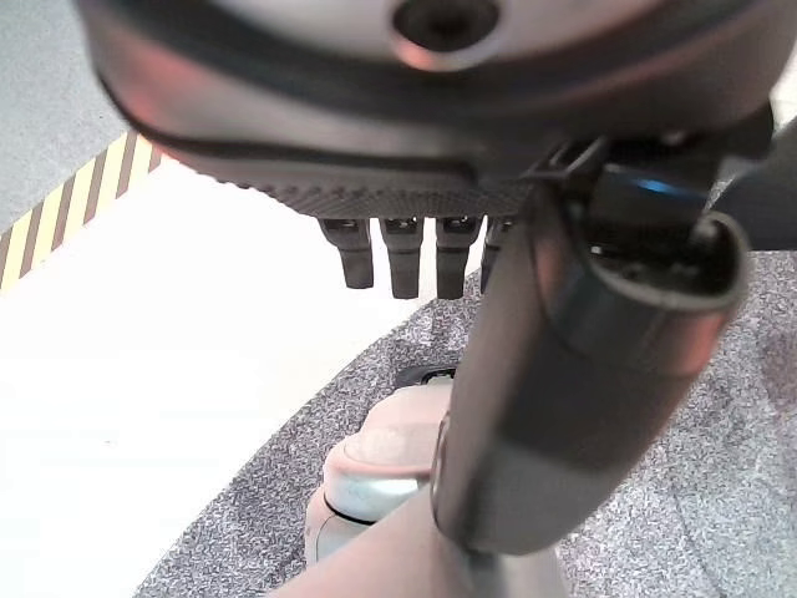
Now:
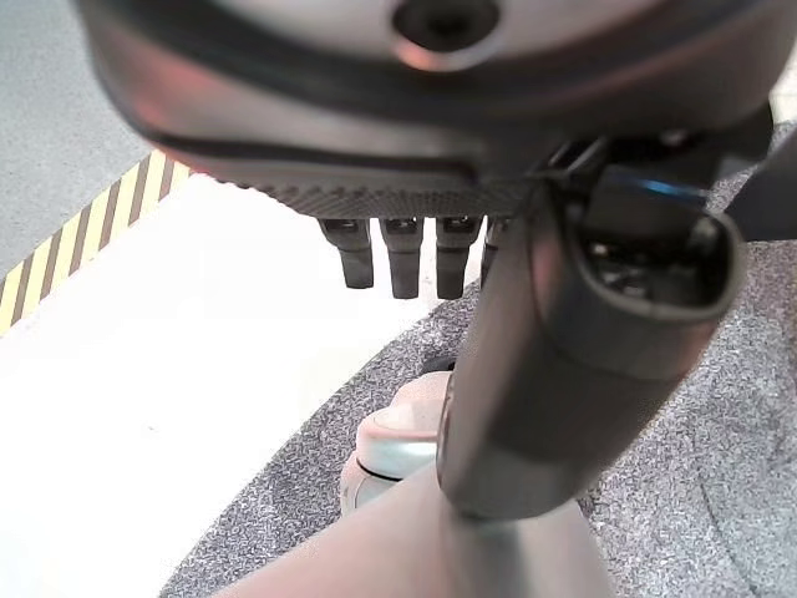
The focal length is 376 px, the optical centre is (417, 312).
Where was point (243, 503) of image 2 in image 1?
[207, 520]
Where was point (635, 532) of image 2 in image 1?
[609, 543]
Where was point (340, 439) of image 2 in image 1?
[310, 452]
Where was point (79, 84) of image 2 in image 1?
[31, 72]
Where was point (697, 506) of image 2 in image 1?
[670, 516]
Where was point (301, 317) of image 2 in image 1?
[270, 324]
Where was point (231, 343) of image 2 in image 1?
[193, 352]
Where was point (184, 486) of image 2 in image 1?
[145, 503]
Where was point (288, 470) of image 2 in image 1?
[255, 485]
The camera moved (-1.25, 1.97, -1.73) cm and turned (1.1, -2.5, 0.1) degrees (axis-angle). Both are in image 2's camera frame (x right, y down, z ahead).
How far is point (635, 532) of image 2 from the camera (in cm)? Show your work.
In image 1: (609, 543)
Lens distortion: small
With the camera's turn undone = (609, 543) rotated by (-1.1, 2.5, -0.1) degrees = (633, 558)
Parallax in y = 558 - 532 = 26 px
Pixels from centre = 558 - 312 = 246 px
Depth = (focal length * move down - pixels from centre * move ahead) / parallax = (376 * 1.97 - 246 * (-1.73)) / 26 = (740.72 - (-425.58)) / 26 = 1166.3 / 26 = 44.9 cm
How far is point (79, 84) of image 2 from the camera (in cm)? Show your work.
In image 1: (31, 72)
Lens distortion: too large to triangulate
Depth by eye ~ 62.1 cm
